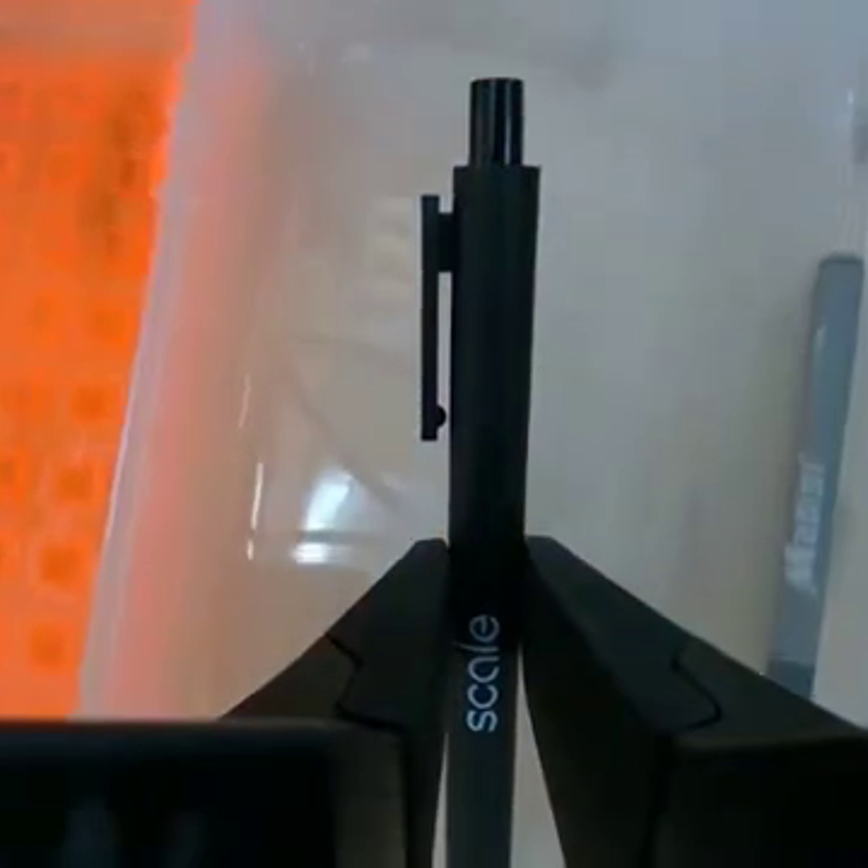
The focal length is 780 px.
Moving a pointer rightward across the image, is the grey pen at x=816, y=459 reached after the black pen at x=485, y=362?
yes

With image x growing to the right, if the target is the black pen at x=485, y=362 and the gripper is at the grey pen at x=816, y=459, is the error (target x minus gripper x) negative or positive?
negative

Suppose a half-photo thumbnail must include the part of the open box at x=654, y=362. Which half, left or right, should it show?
right

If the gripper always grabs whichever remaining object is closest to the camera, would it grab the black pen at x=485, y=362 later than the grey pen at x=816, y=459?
no

